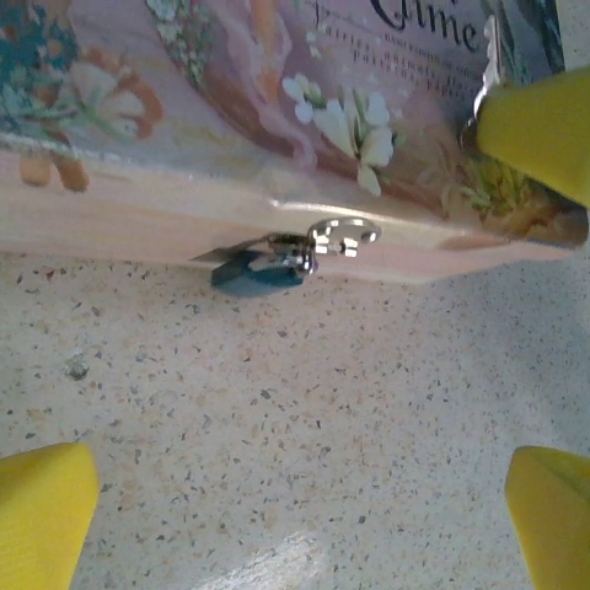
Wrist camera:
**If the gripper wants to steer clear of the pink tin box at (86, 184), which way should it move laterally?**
right

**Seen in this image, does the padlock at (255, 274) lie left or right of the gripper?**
left

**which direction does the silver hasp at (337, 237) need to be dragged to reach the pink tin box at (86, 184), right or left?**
left

